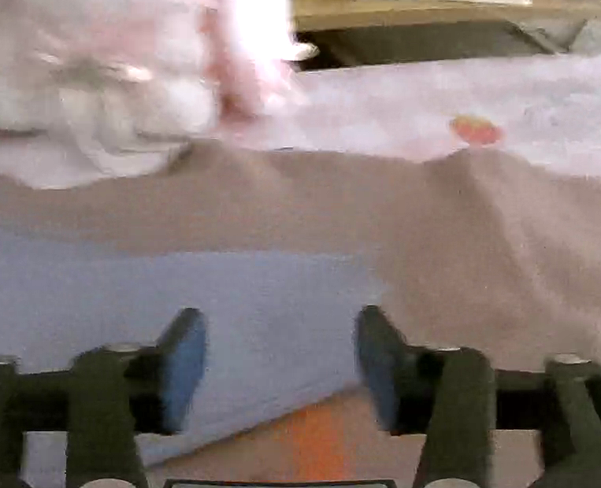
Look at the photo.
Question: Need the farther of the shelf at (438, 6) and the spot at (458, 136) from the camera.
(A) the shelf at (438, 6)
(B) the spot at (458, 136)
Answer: A

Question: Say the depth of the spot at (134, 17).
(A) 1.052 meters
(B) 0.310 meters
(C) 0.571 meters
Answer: B

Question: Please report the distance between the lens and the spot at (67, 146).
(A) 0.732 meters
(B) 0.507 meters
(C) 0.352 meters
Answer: C

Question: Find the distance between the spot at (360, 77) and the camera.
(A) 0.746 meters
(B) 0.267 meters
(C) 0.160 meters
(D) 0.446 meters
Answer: D

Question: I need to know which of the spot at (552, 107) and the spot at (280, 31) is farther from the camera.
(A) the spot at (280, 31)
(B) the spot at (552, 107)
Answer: B

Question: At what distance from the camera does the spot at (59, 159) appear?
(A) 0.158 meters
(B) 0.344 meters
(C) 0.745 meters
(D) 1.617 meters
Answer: B

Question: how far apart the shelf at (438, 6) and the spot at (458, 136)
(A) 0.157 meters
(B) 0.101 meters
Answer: A

